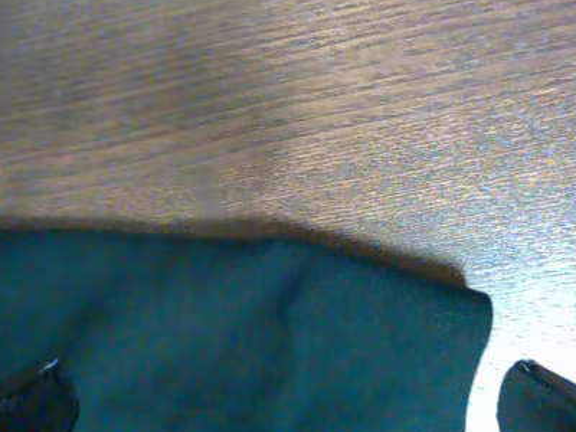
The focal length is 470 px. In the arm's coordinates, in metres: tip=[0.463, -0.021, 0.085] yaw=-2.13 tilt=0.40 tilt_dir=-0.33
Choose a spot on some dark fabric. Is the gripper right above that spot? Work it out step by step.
Dark fabric: pixel (274, 357)
Where the gripper would land: (305, 294)
Gap right in the image ≈ -0.013 m
Gap up in the image ≈ -0.026 m
Image right, in the arm's axes = (cos(yaw), sin(yaw)) = (cos(-2.13), sin(-2.13)) = (-0.531, -0.848)
Image up, in the arm's axes = (-sin(yaw), cos(yaw)) = (0.848, -0.531)
Move = gap right · image right + gap up · image up = -0.013 · (-0.531, -0.848) + (-0.026) · (0.848, -0.531) = (-0.015, 0.025) m
Target = tip + move = (0.463, -0.021) + (-0.015, 0.025) = (0.448, 0.004) m
Distance to move = √((-0.015)² + 0.025²) = 0.029 m
Lined up (within 0.02 m)? 0.029 ≥ 0.02, so no
